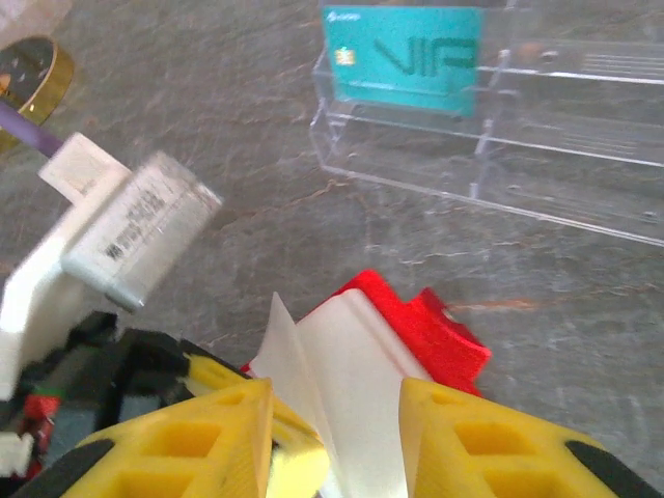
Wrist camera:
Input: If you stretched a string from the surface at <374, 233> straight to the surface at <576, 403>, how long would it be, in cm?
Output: The distance is about 12.6 cm.
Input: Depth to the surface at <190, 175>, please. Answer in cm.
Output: Somewhere near 11.6 cm.
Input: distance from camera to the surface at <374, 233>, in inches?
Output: 9.2 in, roughly.
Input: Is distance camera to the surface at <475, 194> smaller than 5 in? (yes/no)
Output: no
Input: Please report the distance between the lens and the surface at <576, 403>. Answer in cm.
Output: The surface at <576, 403> sits about 17.1 cm away.
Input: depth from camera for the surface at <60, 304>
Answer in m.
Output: Close to 0.122 m.
